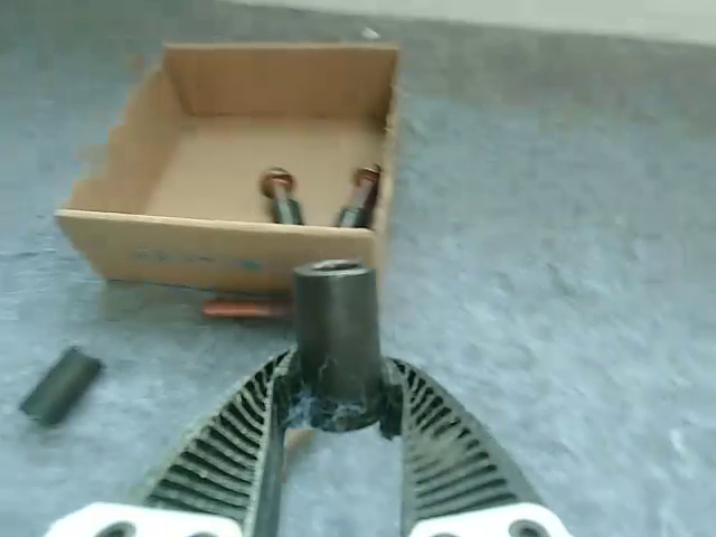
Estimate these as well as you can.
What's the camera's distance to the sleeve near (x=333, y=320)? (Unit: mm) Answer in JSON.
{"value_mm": 102}
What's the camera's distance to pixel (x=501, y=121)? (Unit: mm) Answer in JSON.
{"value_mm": 333}
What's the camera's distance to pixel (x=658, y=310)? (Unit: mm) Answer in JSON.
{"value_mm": 243}
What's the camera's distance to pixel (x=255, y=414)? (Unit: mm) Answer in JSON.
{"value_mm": 99}
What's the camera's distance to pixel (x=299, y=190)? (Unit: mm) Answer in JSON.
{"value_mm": 307}
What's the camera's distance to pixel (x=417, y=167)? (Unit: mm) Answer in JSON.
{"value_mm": 316}
